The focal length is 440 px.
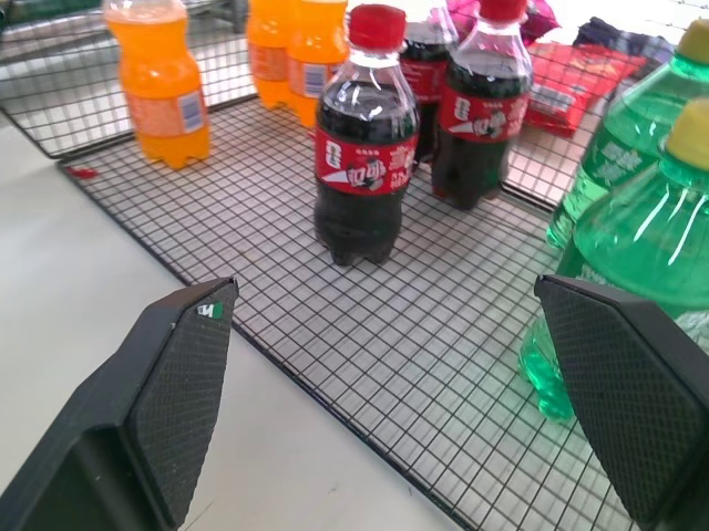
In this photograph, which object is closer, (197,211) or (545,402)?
(545,402)

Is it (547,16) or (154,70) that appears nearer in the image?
(154,70)

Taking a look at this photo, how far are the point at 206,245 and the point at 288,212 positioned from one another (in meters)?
0.071

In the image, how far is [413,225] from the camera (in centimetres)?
35.4

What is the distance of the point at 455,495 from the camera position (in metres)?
0.206

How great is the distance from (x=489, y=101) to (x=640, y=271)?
0.176 metres

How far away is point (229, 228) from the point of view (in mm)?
334

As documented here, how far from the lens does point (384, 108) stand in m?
0.240

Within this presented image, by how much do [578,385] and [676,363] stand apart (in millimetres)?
25

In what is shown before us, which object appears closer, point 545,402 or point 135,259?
point 545,402

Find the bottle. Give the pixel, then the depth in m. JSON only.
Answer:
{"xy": [641, 233], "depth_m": 0.159}

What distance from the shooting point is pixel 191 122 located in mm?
360

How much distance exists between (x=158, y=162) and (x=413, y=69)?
0.774ft

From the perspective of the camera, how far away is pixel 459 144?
1.062ft

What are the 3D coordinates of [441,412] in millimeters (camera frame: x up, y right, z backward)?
(-81, 50, -237)

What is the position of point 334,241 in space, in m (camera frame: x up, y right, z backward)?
(0.015, -0.010, -0.298)

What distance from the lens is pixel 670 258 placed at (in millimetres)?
159

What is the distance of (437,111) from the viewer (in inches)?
13.81
